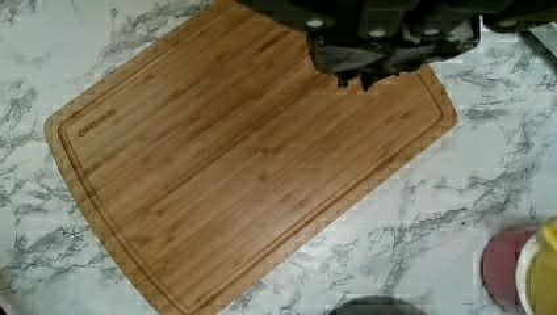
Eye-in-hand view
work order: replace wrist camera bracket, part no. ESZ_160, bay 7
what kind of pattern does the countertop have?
it has a marble-look pattern, white with grey veins.

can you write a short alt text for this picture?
a robot gripper reaches in over a bare wooden board on a kitchen-style surface.

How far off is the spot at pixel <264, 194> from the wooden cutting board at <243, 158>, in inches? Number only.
1.9

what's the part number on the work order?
the part number is ESZ_160.

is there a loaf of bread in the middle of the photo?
no, there's no loaf of bread there.

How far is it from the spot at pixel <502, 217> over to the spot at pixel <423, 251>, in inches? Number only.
4.0

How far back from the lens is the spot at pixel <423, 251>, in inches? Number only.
18.4

